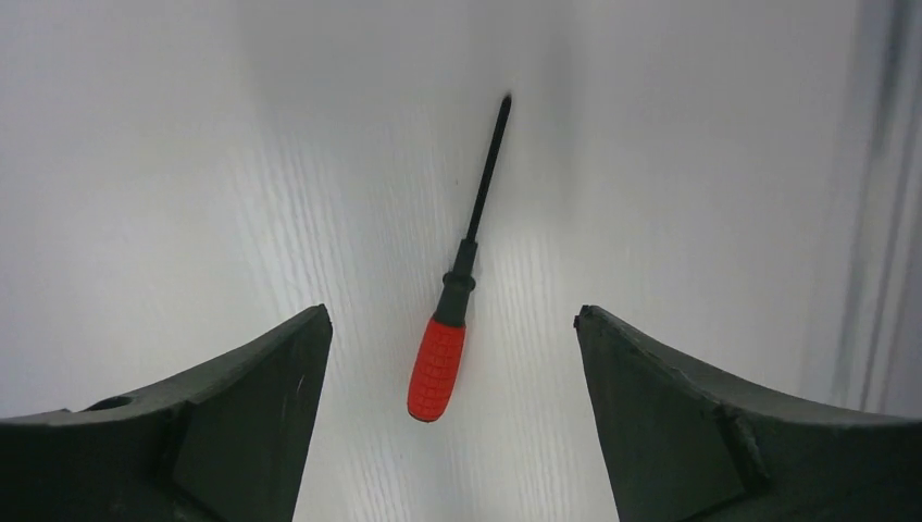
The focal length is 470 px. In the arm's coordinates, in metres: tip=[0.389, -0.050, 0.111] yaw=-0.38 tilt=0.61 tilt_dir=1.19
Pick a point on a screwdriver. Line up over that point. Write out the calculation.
Screwdriver: at (436, 364)
Spot straight below the gripper: (455, 244)
Error right in the image ≈ -0.010 m
Error up in the image ≈ -0.060 m
Image right, in the arm's axes = (cos(yaw), sin(yaw)) = (cos(-0.38), sin(-0.38)) = (0.929, -0.371)
Image up, in the arm's axes = (-sin(yaw), cos(yaw)) = (0.371, 0.929)
Move = error right * image right + error up * image up = -0.010 * (0.929, -0.371) + (-0.060) * (0.371, 0.929) = (-0.032, -0.052) m
Goal = tip + move = (0.389, -0.050) + (-0.032, -0.052) = (0.357, -0.102) m
Length of the move = sqrt((-0.032)^2 + (-0.052)^2) = 0.061 m
Lined up already (within 0.02 m)? 0.061 >= 0.02, so no
